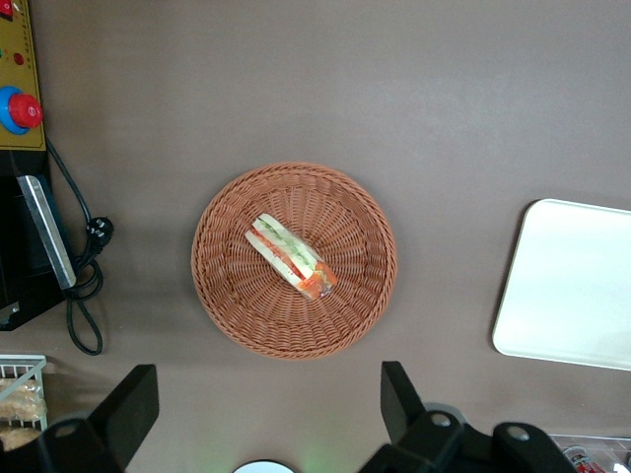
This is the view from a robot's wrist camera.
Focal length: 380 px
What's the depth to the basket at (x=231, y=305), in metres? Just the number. 0.58
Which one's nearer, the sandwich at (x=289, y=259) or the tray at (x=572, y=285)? sandwich
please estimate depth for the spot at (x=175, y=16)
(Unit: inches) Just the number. 21
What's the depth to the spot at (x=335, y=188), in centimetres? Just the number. 54
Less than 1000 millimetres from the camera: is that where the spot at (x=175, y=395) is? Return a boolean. True
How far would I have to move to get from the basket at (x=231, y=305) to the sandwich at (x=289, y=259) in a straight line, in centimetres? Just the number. 15
